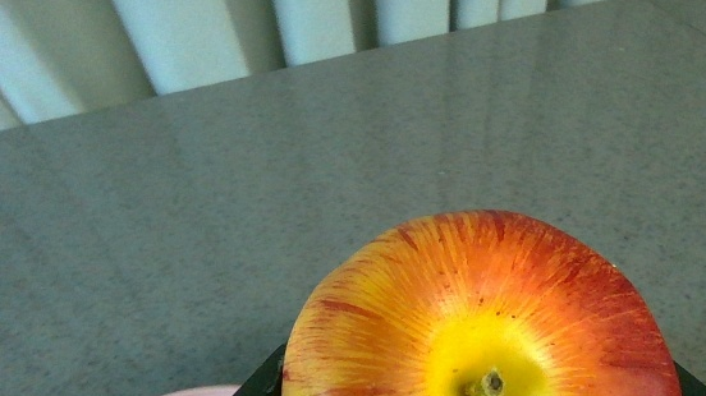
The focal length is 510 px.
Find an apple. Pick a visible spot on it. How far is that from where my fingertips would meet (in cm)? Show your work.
Where the fingertips would meet: at (453, 350), depth ≈ 10.2 cm
Apple: at (481, 385), depth ≈ 7.4 cm
Ahead = object depth - fingertip depth = 7.4 - 10.2 = -2.8 cm
Right of the fingertips ≈ 0.2 cm
Down from the fingertips ≈ -0.1 cm
Total distance = √(ahead² + right² + down²) = √((-2.8)² + 0.2² + (-0.1)²) = 2.8 cm
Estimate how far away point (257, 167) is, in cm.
40.9
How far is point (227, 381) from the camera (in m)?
0.279
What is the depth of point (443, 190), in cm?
38.7
